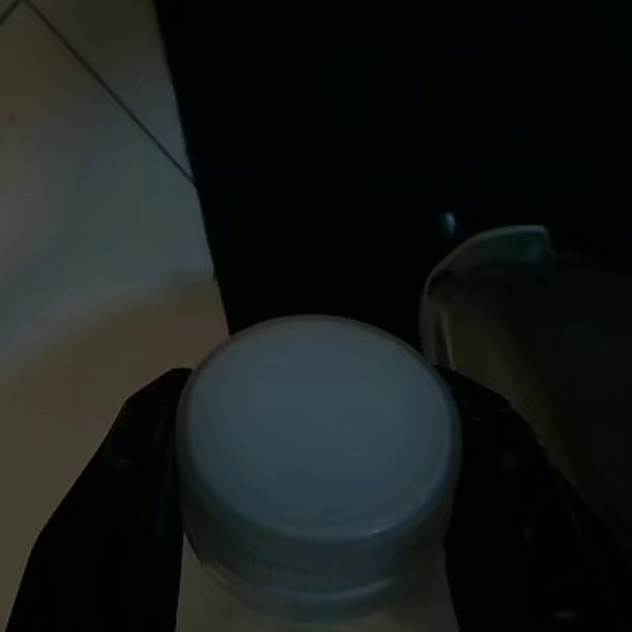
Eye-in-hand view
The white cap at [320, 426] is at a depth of 89 millimeters.
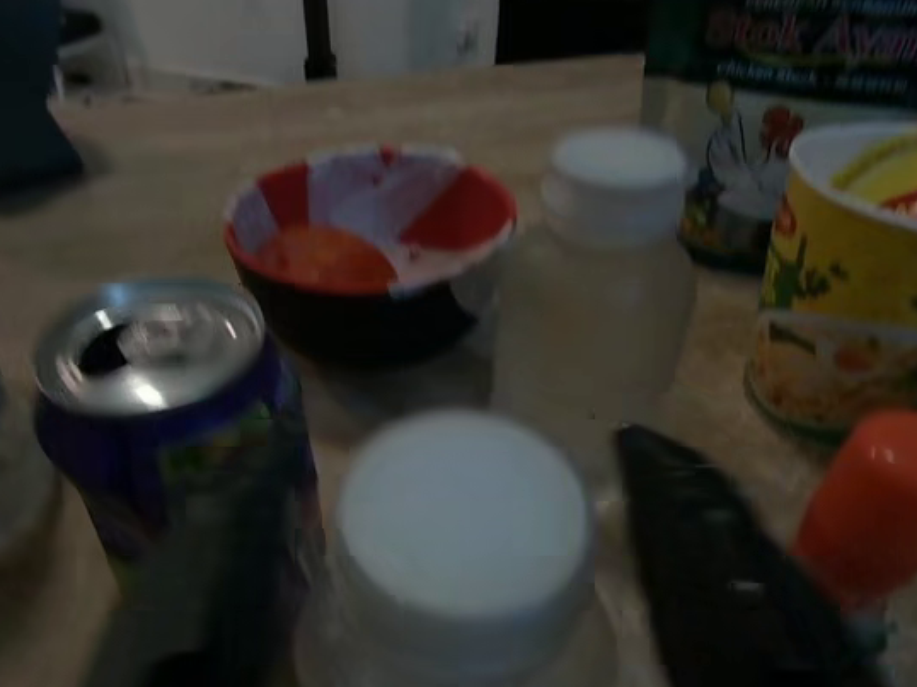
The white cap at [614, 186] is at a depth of 180 millimeters.
